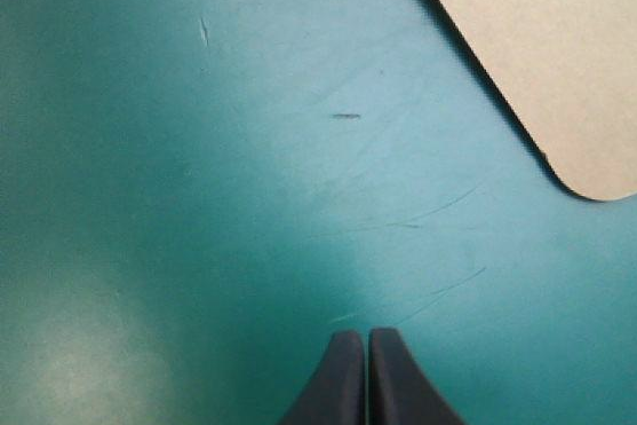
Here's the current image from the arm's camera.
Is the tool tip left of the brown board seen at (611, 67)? Yes
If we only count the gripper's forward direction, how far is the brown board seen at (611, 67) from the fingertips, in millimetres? 94
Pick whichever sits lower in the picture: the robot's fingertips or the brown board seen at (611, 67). The robot's fingertips
